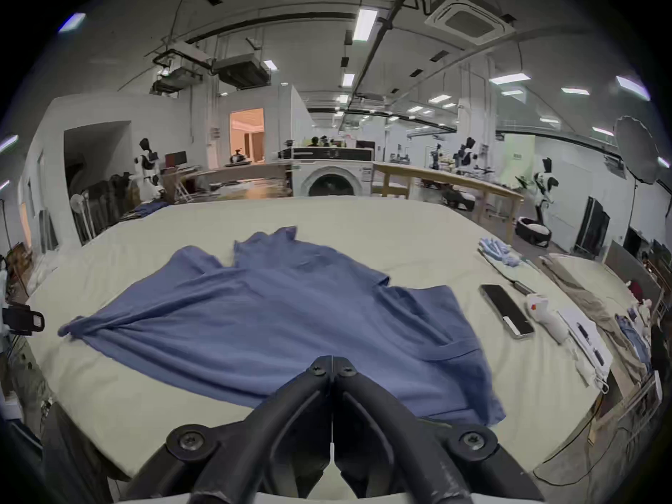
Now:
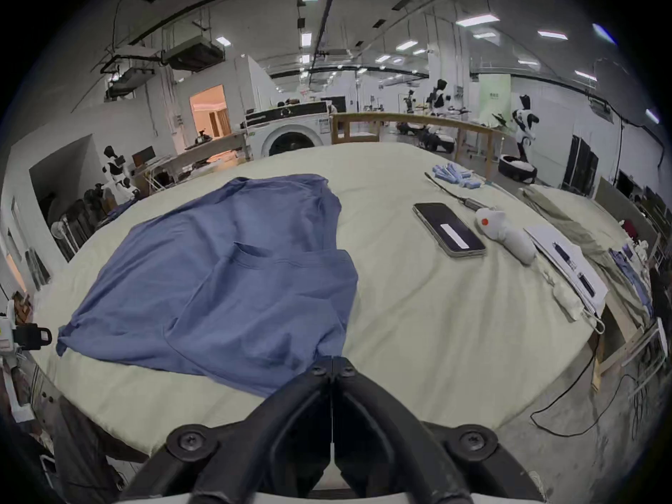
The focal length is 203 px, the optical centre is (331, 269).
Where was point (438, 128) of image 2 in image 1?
[465, 188]
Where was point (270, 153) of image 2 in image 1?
[311, 192]
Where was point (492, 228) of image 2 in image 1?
[538, 312]
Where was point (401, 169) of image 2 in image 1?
[453, 240]
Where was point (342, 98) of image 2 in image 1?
[372, 144]
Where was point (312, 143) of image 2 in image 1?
[352, 189]
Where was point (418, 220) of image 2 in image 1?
[487, 303]
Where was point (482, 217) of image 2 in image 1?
[531, 303]
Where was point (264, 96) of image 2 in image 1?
[300, 129]
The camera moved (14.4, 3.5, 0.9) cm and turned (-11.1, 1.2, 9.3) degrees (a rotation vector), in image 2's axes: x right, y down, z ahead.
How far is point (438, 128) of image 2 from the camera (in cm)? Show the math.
In image 1: (465, 188)
Lens distortion: too large to triangulate
Depth by eye ≈ 310.8 cm
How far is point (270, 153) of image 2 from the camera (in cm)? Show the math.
In image 1: (311, 192)
Lens distortion: too large to triangulate
Depth by eye ≈ 128.5 cm
